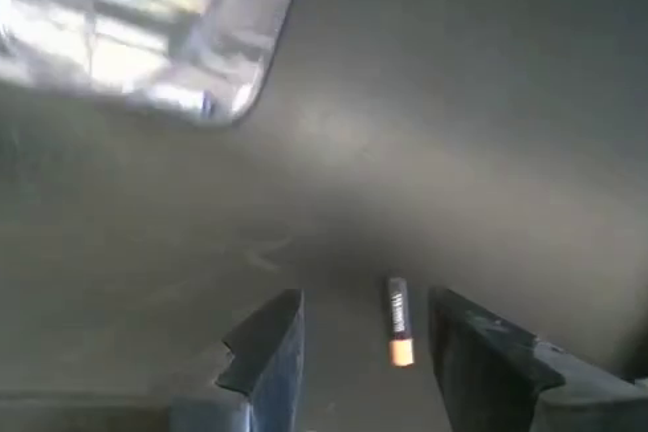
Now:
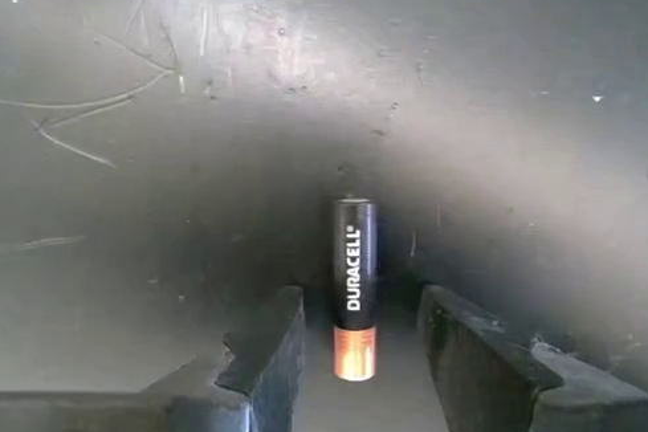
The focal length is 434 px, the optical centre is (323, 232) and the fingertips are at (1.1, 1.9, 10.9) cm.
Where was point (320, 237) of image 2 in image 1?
[381, 299]
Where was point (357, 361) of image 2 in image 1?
[403, 352]
